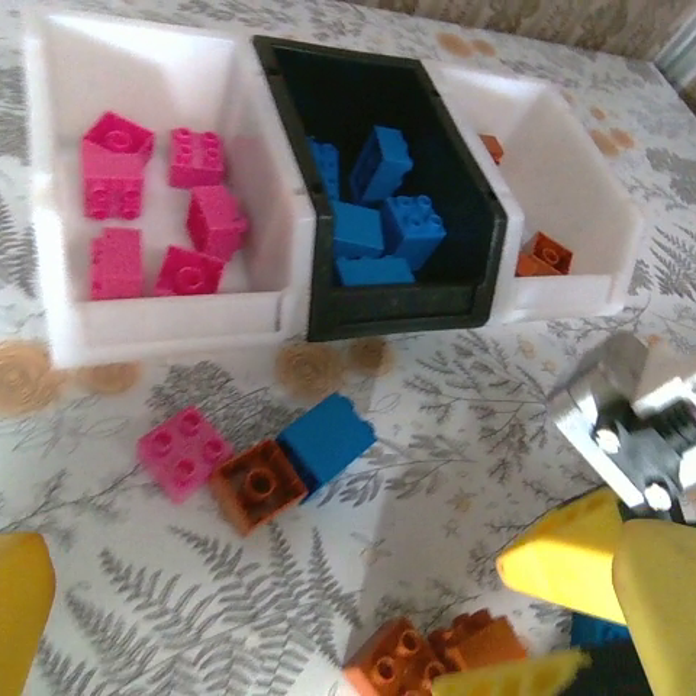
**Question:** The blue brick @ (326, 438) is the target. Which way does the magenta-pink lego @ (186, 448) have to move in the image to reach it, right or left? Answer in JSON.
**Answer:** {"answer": "right"}

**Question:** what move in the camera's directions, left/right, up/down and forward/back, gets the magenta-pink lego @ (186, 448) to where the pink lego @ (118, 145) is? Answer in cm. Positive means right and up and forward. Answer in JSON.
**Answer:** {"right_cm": -6, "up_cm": 16, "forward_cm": 7}

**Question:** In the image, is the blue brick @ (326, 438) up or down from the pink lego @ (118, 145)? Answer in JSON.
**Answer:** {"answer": "down"}

